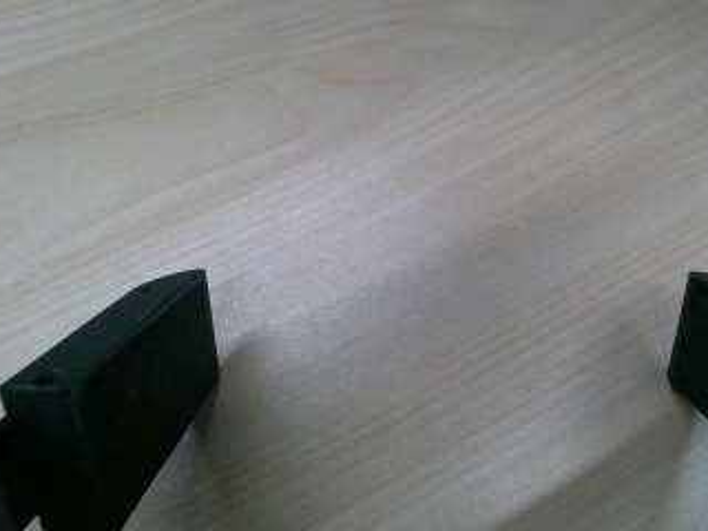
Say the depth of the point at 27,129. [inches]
5.8 in
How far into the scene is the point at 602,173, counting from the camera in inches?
5.0 in
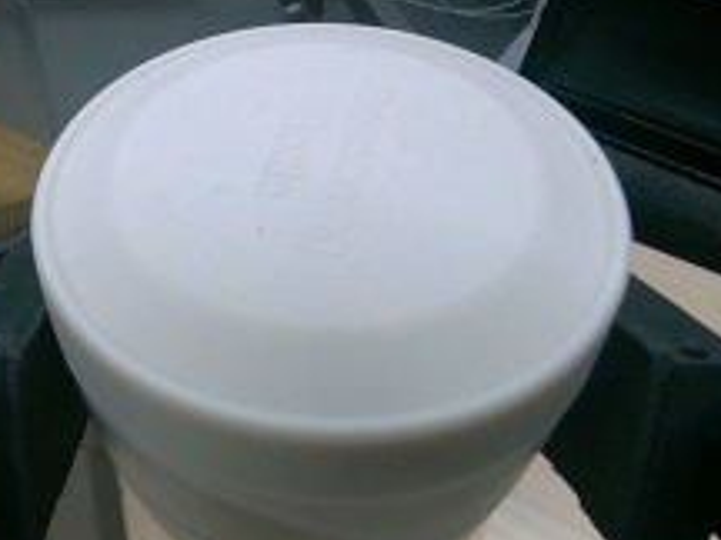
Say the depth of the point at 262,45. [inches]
3.3 in
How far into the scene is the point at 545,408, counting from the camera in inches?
2.5 in
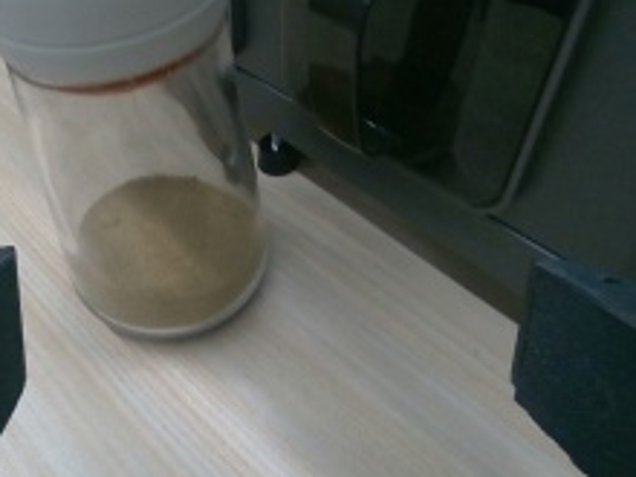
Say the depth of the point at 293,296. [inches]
7.6 in
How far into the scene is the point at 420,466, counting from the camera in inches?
6.3 in
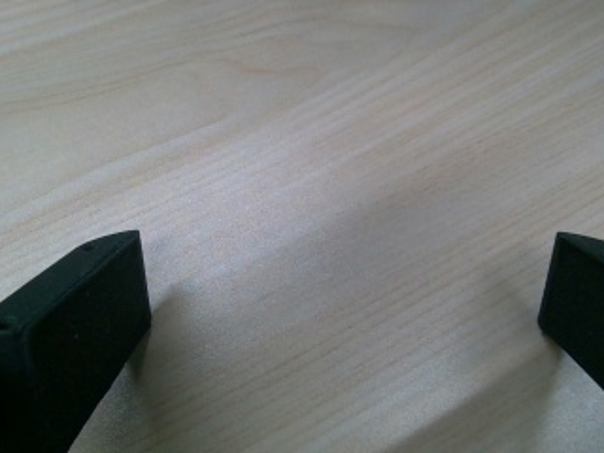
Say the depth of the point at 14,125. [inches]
5.4 in
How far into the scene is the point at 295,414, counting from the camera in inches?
3.7 in
